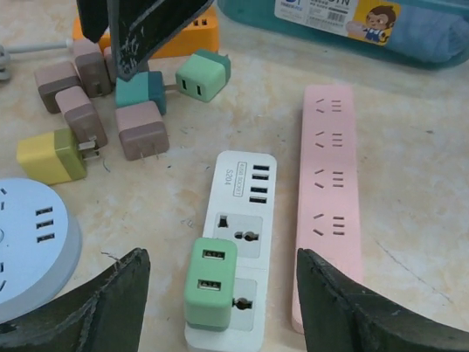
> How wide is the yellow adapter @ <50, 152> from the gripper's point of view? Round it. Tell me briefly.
Something like 2 inches.
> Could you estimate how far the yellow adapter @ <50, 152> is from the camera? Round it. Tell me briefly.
Approximately 12 inches.
